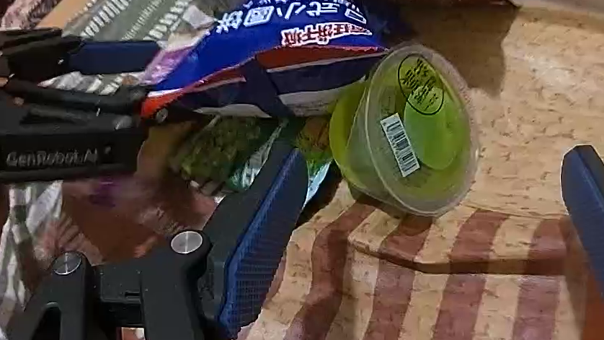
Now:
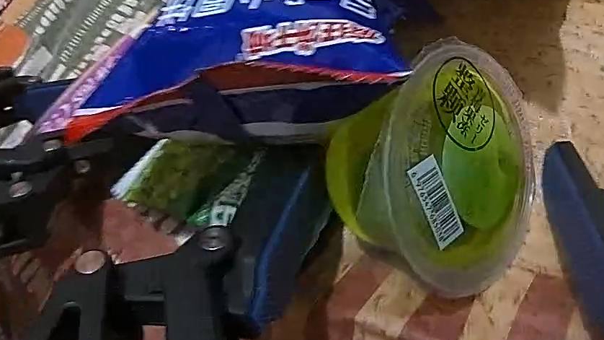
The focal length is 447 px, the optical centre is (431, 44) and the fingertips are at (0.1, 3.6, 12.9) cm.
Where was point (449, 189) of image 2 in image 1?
[409, 137]
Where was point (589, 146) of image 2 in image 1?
[520, 123]
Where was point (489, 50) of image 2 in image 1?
[444, 53]
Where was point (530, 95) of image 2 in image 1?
[476, 87]
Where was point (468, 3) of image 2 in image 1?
[436, 21]
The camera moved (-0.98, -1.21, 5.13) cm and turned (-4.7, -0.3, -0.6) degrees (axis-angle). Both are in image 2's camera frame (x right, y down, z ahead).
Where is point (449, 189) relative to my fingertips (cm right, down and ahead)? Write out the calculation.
In image 1: (409, 137)
Lens distortion: small
Without the rotation = (409, 137) rotated by (4.7, 0.3, 0.6) degrees = (411, 99)
Disparity in y = 99 - 189 = -90 px
Pixels from centre = 99 - 44 = 55 px
Depth = (focal length * move down - pixels from centre * move ahead) / disparity = (447 * (-1.21) - 55 * 5.13) / (-90) = (-540.87 - 282.15) / (-90) = -823.02 / (-90) = 9.1 cm
Right of the camera = (x - centre x) * depth / focal length = (449 - 431) * 9.1 / 447 = 0.4 cm
Down from the camera = (y - centre y) * depth / focal length = (189 - 44) * 9.1 / 447 = 3.0 cm
From the fingertips = (right, down, depth) - fingertips = (0.4, 3.0, 9.1) - (0.1, 3.6, 12.9) = (0.3, -0.6, -3.8) cm
Between the fingers? maybe
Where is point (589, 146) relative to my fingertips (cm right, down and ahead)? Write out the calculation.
In image 1: (520, 123)
Lens distortion: too large to triangulate
Depth by eye: about 11.8 cm
Right of the camera: about 4.5 cm
Down from the camera: about 2.9 cm
From the fingertips = (right, down, depth) - fingertips = (4.5, 2.9, 11.8) - (0.1, 3.6, 12.9) = (4.4, -0.7, -1.1) cm
Between the fingers? maybe
